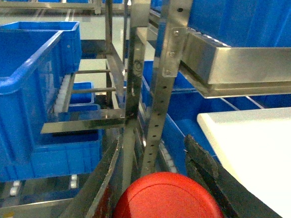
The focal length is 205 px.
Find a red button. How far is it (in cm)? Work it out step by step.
Location: (168, 198)
Opposite edges: (122, 194), (210, 194)
Apparent size = 210 − 122 = 88 px
Actual size ≈ 3.1 cm
Distance = focal length × actual size ÷ apparent size = 205 × 3.1 ÷ 88 = 7.2 cm
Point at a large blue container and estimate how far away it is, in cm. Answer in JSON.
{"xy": [10, 92], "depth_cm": 31.0}
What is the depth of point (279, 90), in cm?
43.6
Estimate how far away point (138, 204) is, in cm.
6.7
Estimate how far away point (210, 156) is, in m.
0.080
